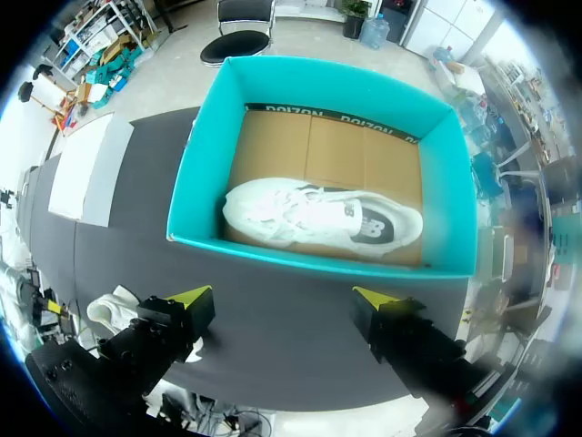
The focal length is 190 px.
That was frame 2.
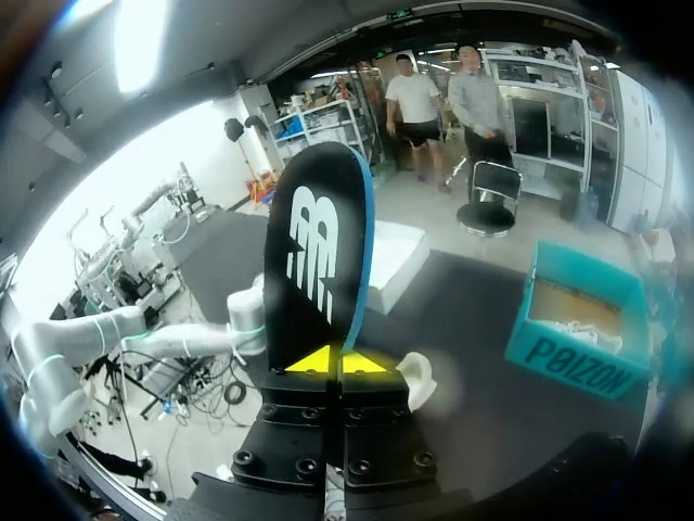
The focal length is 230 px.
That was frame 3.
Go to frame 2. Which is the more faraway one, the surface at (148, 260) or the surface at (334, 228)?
surface at (148, 260)

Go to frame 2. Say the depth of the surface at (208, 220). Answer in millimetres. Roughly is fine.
280

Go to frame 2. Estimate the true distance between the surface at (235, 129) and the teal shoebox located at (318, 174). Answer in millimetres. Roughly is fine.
178

